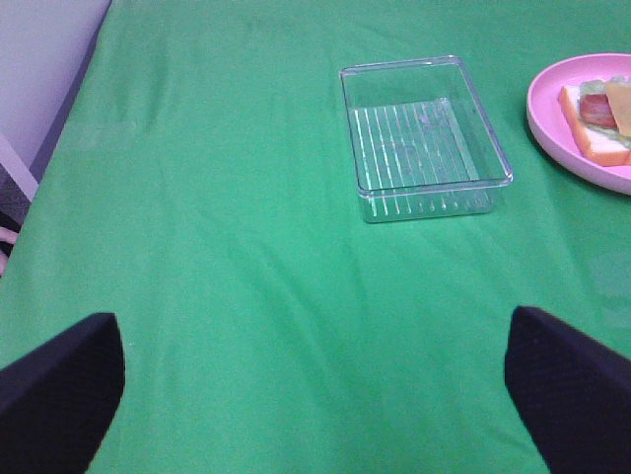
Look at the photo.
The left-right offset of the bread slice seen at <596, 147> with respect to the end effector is 27.3 centimeters to the right.
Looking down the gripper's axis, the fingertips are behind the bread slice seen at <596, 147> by 35.1 centimeters.
